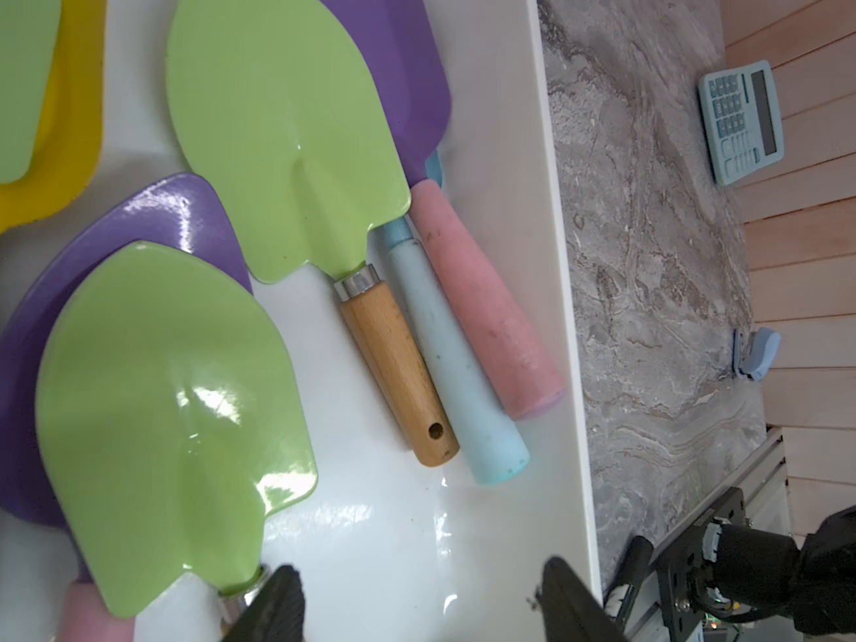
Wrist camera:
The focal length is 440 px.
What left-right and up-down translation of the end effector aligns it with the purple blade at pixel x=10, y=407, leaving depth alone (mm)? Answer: 103 mm to the left, 23 mm up
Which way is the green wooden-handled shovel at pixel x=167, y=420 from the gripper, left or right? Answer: left
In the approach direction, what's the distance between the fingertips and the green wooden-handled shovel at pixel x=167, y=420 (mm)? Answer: 43 mm
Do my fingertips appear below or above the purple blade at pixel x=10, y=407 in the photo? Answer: below
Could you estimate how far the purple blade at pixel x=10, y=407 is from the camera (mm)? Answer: 110 mm
